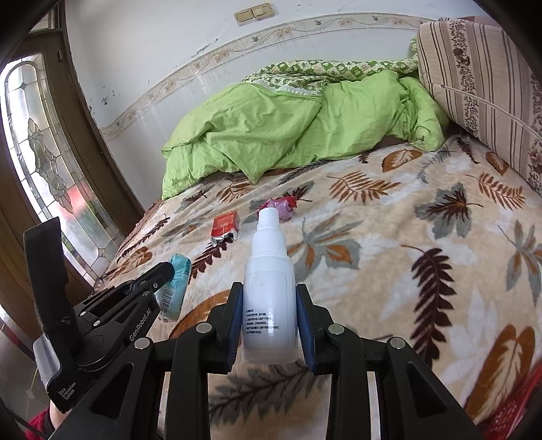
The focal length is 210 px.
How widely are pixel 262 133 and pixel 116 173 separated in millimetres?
938

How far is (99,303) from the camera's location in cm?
13.6

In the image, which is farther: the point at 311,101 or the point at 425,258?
the point at 311,101

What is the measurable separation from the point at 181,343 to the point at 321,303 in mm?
199

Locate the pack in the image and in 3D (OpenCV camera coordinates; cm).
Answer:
[224,226], at (-8.9, -1.5, 42.9)

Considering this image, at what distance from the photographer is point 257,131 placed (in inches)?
22.08

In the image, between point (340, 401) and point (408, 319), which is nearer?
point (340, 401)

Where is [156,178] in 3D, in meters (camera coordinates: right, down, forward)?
(-0.658, -0.327, 1.082)

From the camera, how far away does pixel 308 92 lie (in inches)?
21.14

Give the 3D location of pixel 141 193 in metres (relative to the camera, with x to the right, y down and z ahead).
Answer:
(-0.773, -0.247, 1.096)

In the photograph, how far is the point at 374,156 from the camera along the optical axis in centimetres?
50.2

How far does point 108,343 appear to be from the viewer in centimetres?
8.2

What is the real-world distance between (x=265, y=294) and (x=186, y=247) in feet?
1.273

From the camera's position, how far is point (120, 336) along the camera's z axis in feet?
0.297

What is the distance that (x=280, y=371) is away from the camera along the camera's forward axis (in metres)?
0.180

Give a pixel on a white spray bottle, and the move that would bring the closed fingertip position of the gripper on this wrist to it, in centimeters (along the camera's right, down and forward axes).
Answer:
[269, 291], offset (0.0, -0.7, -2.5)

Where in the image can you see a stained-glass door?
(44, 162)

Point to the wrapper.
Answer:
(283, 206)

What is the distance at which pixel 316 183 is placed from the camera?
1.585 ft

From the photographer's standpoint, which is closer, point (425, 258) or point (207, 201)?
point (425, 258)

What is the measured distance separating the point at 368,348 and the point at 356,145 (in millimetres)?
596
